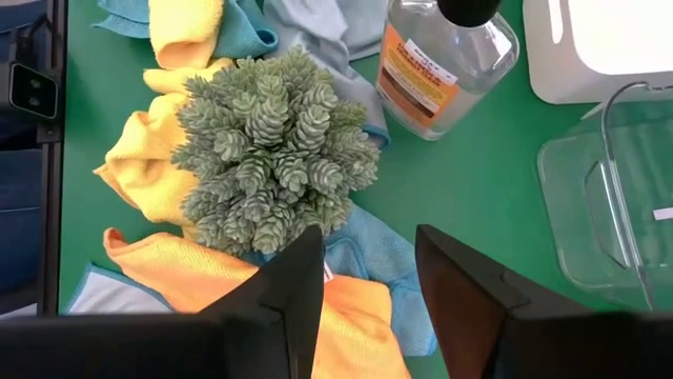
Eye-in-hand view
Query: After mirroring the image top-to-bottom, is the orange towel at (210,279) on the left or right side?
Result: left
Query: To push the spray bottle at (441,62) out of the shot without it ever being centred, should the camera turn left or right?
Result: left
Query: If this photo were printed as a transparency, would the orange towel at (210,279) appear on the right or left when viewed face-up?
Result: left
